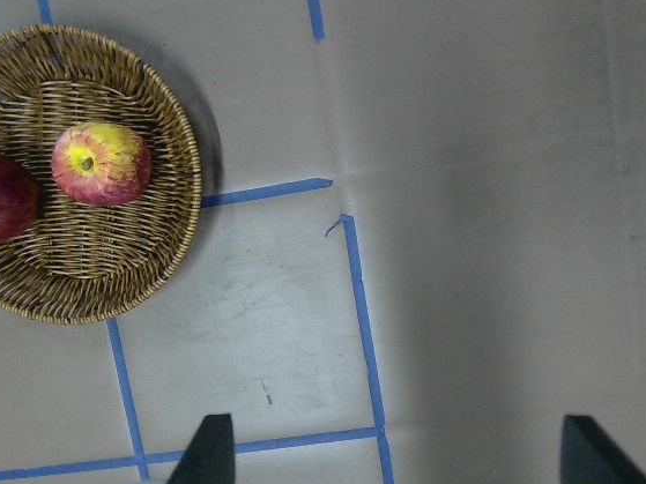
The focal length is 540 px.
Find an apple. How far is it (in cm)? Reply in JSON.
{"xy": [101, 161], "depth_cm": 41.2}
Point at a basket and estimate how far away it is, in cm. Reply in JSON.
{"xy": [86, 265], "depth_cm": 49.0}
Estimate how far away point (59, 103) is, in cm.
47.4
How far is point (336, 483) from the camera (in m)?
0.507
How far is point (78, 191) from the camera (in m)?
0.419
